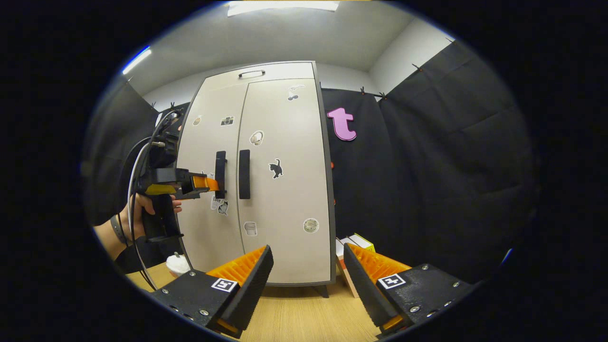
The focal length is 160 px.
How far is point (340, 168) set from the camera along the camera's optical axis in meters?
0.904

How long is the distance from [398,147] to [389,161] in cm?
13.4

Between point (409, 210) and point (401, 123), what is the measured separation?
0.649 m

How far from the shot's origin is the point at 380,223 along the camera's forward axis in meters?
0.810

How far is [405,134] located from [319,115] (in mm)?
701

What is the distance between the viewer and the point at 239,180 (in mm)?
384

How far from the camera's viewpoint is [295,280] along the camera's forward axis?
372 mm

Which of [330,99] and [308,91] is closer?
[308,91]

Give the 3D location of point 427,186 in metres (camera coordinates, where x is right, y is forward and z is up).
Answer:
(0.682, 0.634, -0.076)

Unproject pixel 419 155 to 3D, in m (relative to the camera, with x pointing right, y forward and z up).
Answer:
(0.674, 0.697, 0.128)

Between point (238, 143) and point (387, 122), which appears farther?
point (387, 122)

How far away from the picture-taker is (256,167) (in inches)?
16.68

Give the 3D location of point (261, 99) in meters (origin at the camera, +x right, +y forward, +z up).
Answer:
(-0.153, 0.461, 0.300)

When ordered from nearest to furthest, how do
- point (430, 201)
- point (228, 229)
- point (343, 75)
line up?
point (228, 229) → point (430, 201) → point (343, 75)

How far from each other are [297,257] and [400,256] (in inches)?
31.18

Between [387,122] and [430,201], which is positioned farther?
[387,122]

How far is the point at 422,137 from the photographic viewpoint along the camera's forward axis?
670mm

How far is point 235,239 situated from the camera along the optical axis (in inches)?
15.47

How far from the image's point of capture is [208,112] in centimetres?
45.6

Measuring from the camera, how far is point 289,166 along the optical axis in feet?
1.402

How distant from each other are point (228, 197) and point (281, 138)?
10.25 inches

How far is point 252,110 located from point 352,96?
0.901 meters

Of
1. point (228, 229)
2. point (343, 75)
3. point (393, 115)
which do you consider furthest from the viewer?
point (343, 75)
